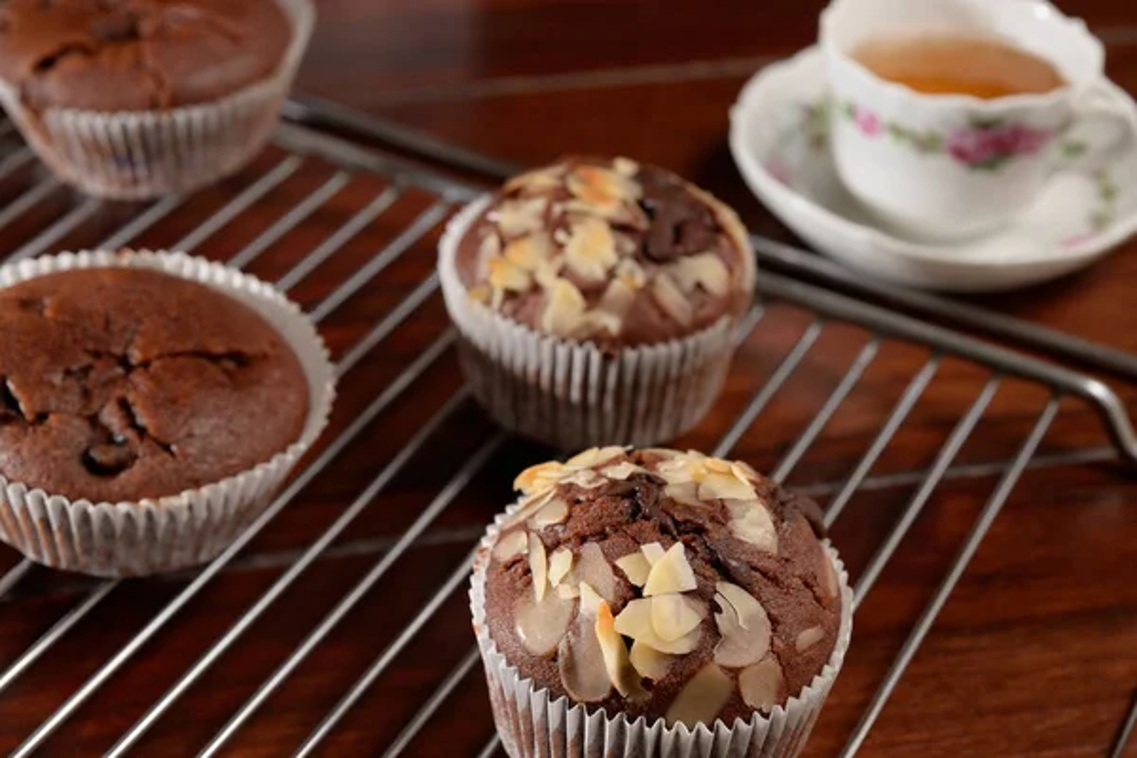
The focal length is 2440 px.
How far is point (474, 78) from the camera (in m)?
0.687
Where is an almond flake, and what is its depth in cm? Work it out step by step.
Pixel: (616, 656)
Endpoints: (599, 607), (633, 700)
Apparent size = sqrt((633 - 599)^2 + (700 - 607)^2) = 99 px
Actual size ≈ 1.8 cm
Depth = focal length * actual size / apparent size = 2440 * 1.8 / 99 = 44.4 cm
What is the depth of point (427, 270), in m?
0.602
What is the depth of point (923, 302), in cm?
59.6
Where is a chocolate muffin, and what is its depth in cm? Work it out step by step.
Pixel: (595, 302)
Endpoints: (448, 302), (751, 298)
Apparent size = sqrt((751 - 448)^2 + (302 - 298)^2) = 303 px
Actual size ≈ 6.7 cm
Depth = focal length * actual size / apparent size = 2440 * 6.7 / 303 = 54.0 cm
